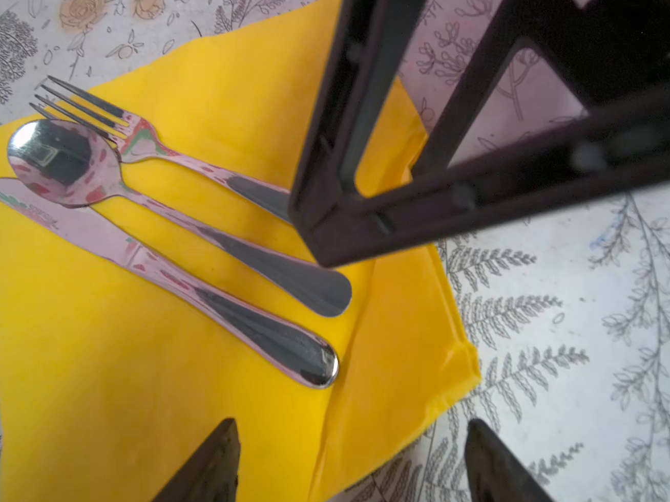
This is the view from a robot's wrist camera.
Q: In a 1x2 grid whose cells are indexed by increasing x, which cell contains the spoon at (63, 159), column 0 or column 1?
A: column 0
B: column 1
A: A: column 0
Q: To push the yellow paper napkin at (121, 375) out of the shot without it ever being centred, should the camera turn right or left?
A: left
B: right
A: B: right
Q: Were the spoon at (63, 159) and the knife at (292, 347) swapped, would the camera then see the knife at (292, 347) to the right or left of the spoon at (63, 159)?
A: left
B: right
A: A: left
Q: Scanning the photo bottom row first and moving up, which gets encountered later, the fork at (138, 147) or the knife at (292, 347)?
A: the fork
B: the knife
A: A: the fork
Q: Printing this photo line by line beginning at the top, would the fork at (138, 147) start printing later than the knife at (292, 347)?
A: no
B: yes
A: A: no
